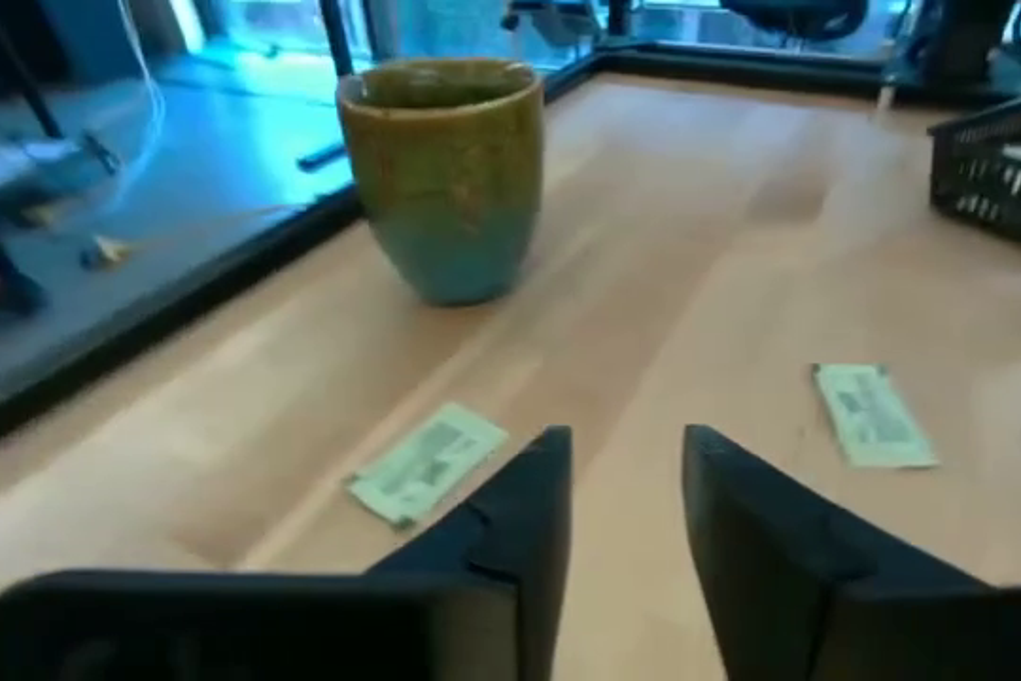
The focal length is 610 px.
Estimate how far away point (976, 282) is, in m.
0.348
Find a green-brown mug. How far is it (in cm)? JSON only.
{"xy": [441, 116], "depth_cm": 26.2}
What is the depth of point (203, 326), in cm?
34.2
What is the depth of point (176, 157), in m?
3.107
